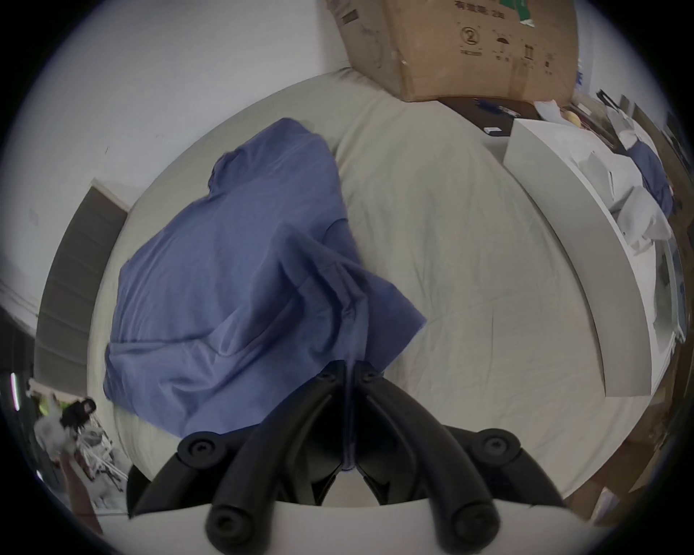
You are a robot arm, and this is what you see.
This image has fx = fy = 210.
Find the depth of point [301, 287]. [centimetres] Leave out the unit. 16.6
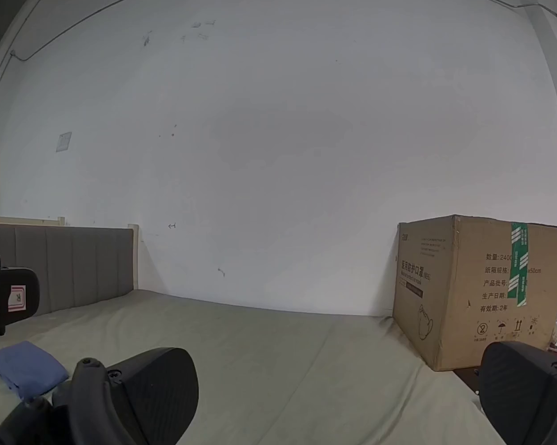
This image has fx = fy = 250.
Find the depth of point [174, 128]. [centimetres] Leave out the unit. 145.6
